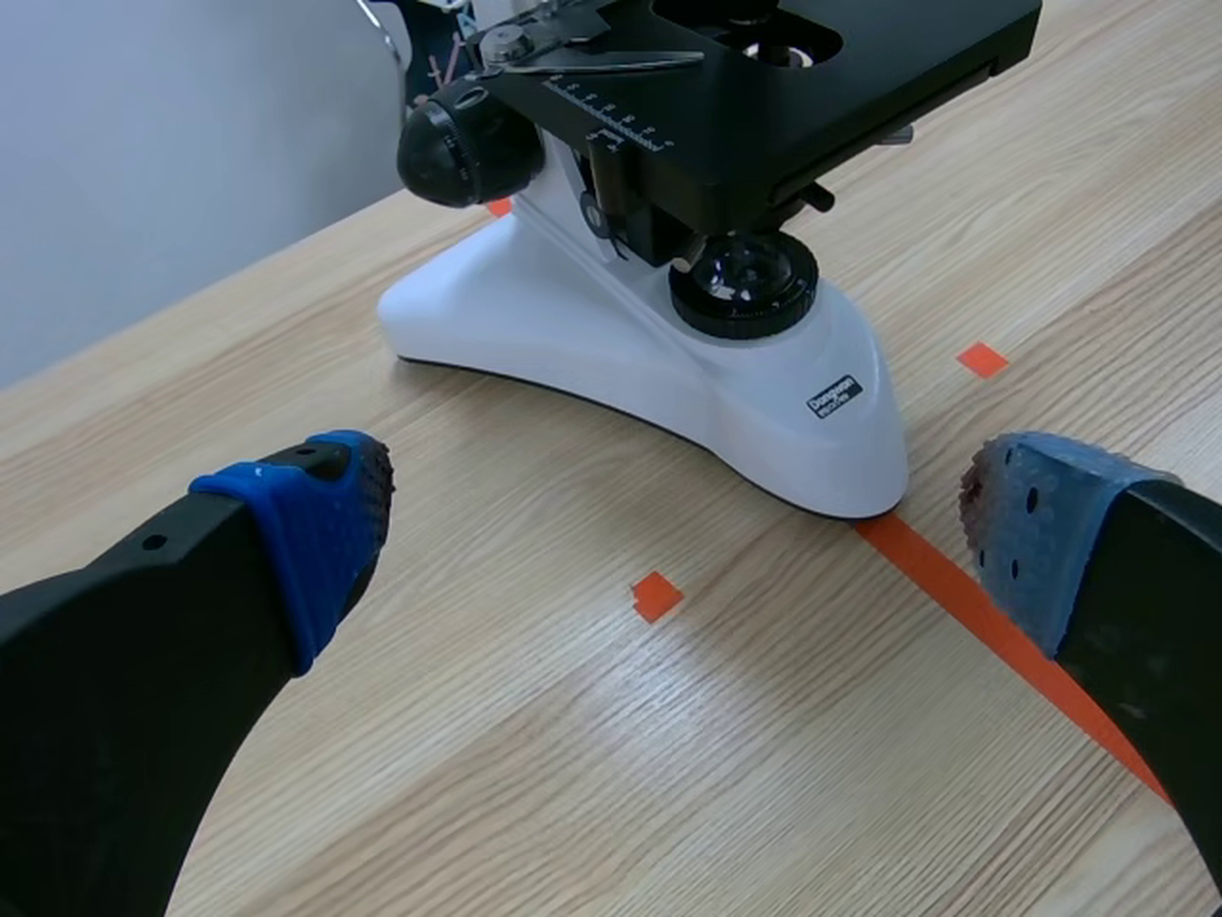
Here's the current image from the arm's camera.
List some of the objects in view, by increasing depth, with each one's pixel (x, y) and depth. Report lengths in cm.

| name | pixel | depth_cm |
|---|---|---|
| white and black microscope | [653, 157] | 22.0 |
| orange tape piece | [927, 566] | 32.8 |
| orange tape piece | [655, 595] | 33.7 |
| orange tape piece | [982, 360] | 39.3 |

